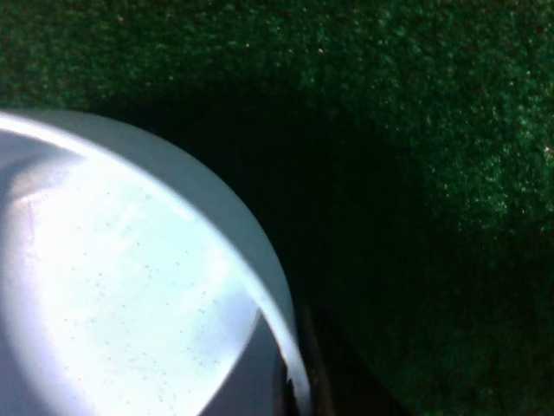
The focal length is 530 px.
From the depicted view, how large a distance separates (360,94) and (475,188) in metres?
0.038

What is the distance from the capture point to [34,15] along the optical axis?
13.0 centimetres

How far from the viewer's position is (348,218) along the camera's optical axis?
13.8 centimetres

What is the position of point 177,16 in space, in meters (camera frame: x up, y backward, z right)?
(0.046, -0.128, -0.024)

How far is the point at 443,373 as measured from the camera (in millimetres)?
147

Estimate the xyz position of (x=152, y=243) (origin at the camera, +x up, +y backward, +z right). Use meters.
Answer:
(-0.009, -0.138, -0.033)

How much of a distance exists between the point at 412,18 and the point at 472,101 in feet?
0.081

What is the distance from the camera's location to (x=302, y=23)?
127 mm

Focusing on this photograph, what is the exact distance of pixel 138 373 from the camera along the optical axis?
0.146 metres

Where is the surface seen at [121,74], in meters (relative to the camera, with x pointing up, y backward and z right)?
(0.033, -0.132, -0.039)

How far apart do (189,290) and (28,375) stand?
52 millimetres

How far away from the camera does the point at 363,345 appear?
146 mm

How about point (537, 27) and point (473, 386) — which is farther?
point (473, 386)

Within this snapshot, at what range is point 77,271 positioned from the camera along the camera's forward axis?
14.2cm

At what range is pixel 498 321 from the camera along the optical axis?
0.467 ft

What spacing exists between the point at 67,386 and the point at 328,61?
0.112m

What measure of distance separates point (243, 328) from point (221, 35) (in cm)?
7.5

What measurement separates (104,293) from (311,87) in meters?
0.077

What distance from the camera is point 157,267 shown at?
140 millimetres
